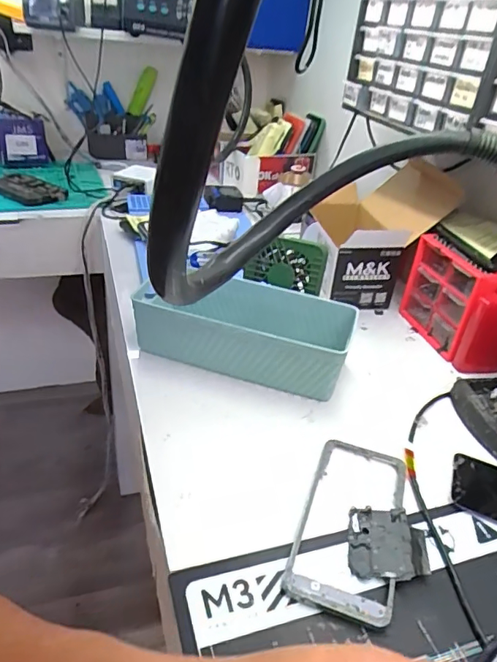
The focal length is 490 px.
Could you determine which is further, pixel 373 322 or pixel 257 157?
pixel 257 157

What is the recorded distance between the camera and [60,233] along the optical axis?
2.779 ft

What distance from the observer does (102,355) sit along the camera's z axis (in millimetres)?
1048

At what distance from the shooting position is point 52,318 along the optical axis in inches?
54.44

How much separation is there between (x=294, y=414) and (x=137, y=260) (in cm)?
45.1

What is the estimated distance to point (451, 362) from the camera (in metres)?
0.61

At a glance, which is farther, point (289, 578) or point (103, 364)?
point (103, 364)

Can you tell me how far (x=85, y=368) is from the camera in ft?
4.96

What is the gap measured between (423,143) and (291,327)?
0.854 feet

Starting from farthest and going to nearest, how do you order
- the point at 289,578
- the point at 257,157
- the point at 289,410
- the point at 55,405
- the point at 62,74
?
1. the point at 55,405
2. the point at 257,157
3. the point at 62,74
4. the point at 289,410
5. the point at 289,578

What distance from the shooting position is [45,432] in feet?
4.82

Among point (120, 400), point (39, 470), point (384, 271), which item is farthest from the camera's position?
point (39, 470)

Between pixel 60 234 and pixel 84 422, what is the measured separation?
2.578 feet

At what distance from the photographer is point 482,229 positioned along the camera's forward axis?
61.3 centimetres

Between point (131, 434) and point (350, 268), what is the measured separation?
749mm

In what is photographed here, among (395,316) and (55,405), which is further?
(55,405)

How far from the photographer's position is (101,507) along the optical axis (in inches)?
49.84

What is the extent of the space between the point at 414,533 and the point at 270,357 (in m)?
0.21

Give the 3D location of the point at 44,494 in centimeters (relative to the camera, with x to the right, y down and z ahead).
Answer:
(-52.2, 41.9, 125.9)

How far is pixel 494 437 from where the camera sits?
47.5 cm

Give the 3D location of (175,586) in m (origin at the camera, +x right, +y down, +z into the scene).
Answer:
(-0.051, 0.178, 0.342)

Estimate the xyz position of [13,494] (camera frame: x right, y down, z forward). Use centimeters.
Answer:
(-60.4, 42.0, 126.3)

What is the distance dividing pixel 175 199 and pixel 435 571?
1.099 feet
